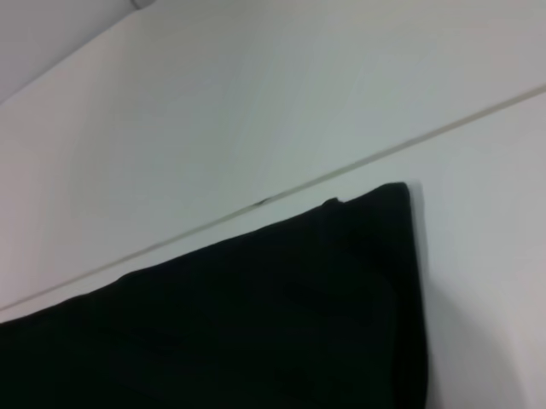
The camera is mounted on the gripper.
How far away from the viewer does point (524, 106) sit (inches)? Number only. 12.1
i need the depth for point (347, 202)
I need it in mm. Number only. 333
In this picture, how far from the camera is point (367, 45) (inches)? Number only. 17.3
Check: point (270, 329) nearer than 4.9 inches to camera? No
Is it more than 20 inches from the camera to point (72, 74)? Yes
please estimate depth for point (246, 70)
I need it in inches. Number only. 21.2
